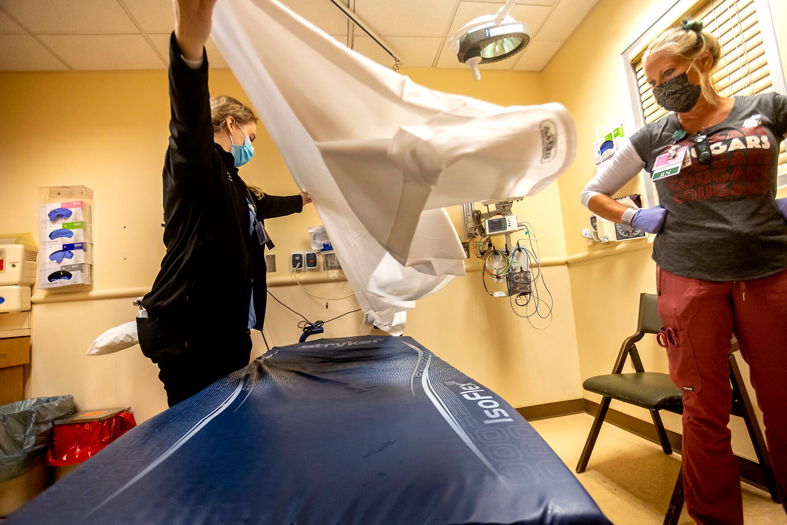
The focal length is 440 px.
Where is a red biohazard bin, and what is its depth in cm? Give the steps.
Location: (87, 434)
Edges: (46, 454), (131, 412)
Apparent size = √((131 - 46)² + (454 - 412)²) = 95 px
Real size ≈ 45.2 cm
Distance from the camera = focal length × real size / apparent size = 440 × 45.2 / 95 = 209.3 cm
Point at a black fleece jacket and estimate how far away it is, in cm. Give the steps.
Location: (206, 217)
Edges: (173, 33), (220, 328)
Apparent size = √((220 - 173)² + (328 - 33)²) = 299 px
Real size ≈ 87.7 cm
Distance from the camera = focal length × real size / apparent size = 440 × 87.7 / 299 = 129.1 cm
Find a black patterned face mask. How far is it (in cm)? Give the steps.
Location: (677, 93)
Edges: (653, 94), (701, 93)
Apparent size = √((701 - 653)² + (94 - 93)²) = 48 px
Real size ≈ 14.7 cm
Distance from the camera = focal length × real size / apparent size = 440 × 14.7 / 48 = 134.8 cm
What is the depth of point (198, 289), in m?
1.30
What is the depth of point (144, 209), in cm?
249.1
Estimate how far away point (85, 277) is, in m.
2.36
